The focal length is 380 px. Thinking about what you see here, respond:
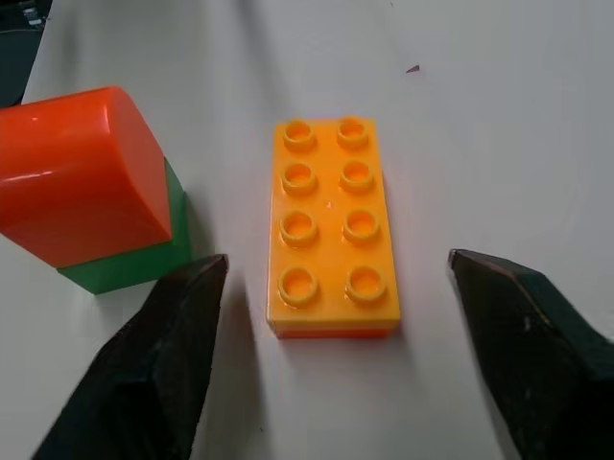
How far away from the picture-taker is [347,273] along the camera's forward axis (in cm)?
8.8

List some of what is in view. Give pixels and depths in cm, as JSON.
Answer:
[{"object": "orange eight-stud brick", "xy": [332, 224], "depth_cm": 9.7}, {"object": "red-and-green block", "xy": [91, 186], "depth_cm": 7.9}]

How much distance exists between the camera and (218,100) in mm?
155

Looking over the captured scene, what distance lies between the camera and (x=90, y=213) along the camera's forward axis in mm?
83

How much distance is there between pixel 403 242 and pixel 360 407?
50 millimetres

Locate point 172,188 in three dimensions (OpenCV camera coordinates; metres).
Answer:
(-0.038, -0.012, 0.111)

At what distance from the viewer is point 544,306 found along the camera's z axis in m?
0.07

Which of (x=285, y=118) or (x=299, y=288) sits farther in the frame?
(x=285, y=118)

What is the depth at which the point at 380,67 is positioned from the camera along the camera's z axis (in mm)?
162

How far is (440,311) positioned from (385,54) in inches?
4.61

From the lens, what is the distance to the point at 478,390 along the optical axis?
0.310ft

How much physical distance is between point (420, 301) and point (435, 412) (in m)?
0.03

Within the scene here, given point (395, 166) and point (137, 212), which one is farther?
point (395, 166)

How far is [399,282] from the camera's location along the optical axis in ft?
0.36

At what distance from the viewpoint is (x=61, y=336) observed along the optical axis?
109 mm

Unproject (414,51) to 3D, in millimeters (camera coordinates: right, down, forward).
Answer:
(49, -79, 166)

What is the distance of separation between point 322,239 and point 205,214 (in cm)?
4.8
